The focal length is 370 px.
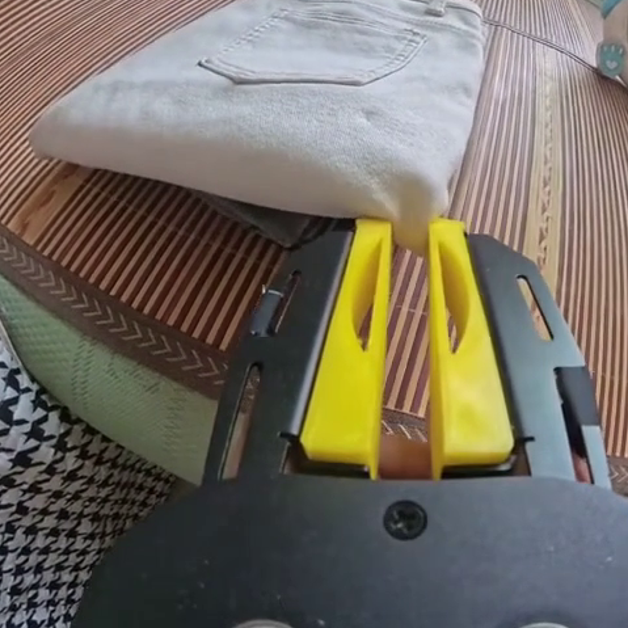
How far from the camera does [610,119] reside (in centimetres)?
43.2

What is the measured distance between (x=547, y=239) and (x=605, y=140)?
0.280 meters

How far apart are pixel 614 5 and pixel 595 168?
42.3cm

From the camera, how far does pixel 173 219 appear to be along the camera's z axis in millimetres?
335

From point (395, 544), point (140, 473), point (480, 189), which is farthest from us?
point (140, 473)

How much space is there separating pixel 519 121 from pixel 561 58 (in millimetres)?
323

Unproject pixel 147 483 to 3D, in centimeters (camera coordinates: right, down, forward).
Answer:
(-28.9, 28.8, 58.2)

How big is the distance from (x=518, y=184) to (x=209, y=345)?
14.35 inches

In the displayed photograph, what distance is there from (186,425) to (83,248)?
0.182 m

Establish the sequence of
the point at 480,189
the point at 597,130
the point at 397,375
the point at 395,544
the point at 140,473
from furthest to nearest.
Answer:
the point at 140,473
the point at 597,130
the point at 480,189
the point at 397,375
the point at 395,544

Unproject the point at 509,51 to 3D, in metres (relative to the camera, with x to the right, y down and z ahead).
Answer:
(0.325, -0.457, 0.472)

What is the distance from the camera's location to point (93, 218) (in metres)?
0.327

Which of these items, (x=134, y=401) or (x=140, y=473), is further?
(x=140, y=473)

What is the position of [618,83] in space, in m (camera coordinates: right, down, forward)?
(0.640, -0.484, 0.499)

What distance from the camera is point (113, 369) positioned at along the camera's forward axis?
0.970 feet

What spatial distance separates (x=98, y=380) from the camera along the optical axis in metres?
0.296

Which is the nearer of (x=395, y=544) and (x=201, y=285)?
(x=395, y=544)

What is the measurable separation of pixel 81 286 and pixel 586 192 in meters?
0.572

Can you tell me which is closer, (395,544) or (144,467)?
(395,544)

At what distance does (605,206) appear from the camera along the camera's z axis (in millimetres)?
361

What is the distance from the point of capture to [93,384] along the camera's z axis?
29.6cm

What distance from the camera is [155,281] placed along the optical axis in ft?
1.035

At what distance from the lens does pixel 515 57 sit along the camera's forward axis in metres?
0.467
